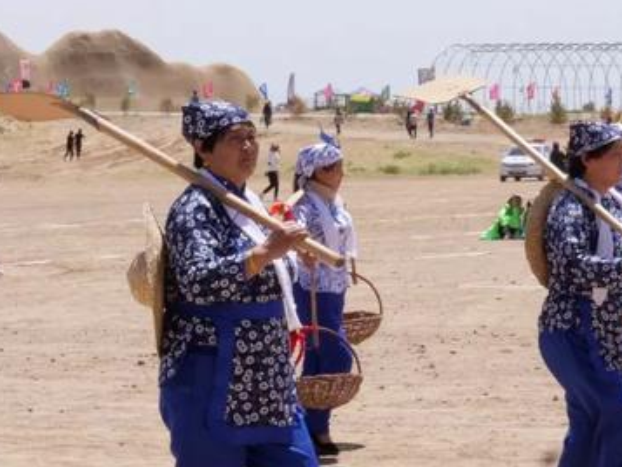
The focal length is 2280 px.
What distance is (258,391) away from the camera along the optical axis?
7.08 m

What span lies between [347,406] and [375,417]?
1.72 ft

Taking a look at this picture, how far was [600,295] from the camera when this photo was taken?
883 cm

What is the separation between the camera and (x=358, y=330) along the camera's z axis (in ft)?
38.5

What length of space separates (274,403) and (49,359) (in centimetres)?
1034

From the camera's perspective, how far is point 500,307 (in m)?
21.1

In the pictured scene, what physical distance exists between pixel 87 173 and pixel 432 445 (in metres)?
52.8

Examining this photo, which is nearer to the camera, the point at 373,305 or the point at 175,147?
the point at 373,305

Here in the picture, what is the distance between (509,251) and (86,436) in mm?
16871

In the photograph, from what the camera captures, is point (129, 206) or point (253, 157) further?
point (129, 206)

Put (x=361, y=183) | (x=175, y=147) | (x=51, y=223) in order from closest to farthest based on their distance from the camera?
1. (x=51, y=223)
2. (x=361, y=183)
3. (x=175, y=147)

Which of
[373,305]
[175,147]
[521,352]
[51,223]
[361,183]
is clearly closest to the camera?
[521,352]

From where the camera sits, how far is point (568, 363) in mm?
8914

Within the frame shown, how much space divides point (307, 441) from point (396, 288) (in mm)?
16315

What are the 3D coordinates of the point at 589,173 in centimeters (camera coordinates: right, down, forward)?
(111, -24, 903)

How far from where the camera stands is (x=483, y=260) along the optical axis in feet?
90.9

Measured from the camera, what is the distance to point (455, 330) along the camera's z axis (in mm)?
19132

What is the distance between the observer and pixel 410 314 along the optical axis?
2062cm

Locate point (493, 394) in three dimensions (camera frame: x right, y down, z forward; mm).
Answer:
(1185, 1044, 14760)

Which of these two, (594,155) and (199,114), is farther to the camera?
(594,155)

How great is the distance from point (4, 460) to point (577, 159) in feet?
13.8

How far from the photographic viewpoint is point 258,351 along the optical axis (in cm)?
708

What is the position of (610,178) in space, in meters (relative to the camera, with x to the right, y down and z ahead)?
(1.19, -0.22, 9.03)
